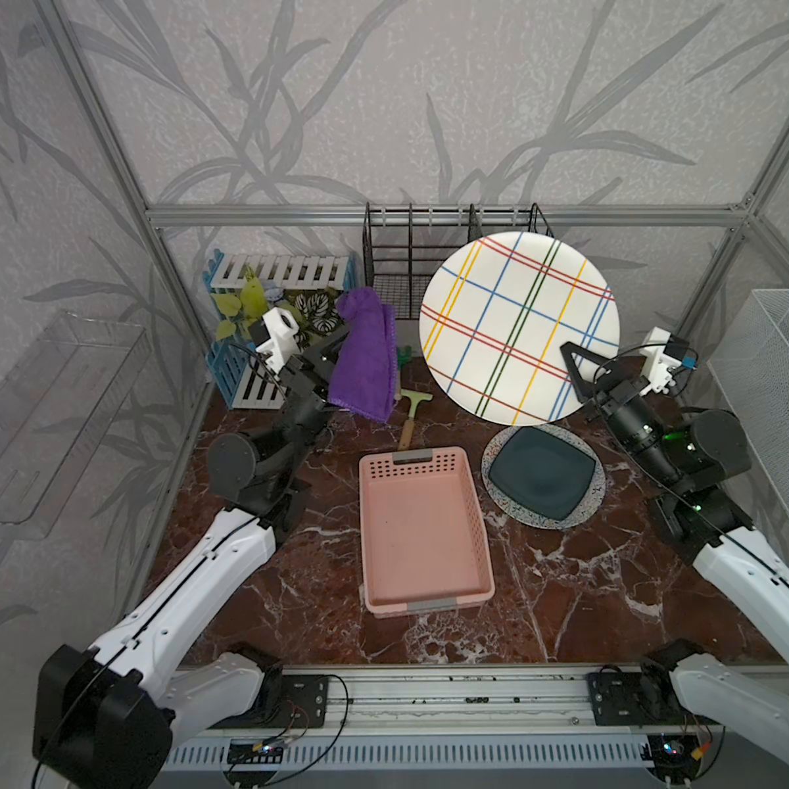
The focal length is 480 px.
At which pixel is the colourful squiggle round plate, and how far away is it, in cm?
(537, 476), 97.5 cm
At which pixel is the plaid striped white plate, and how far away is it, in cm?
(501, 311), 62.4 cm
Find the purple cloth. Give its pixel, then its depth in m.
(363, 375), 0.510 m
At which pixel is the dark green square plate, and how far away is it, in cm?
(542, 473), 97.8 cm
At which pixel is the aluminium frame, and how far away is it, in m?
(705, 216), 0.961 m
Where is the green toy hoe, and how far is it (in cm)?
(409, 426), 106.4 cm
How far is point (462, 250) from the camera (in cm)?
62.4
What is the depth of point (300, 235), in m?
1.02
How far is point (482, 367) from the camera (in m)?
0.62
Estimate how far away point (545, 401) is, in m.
0.61
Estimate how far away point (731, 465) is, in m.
0.48
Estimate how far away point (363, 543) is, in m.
0.83
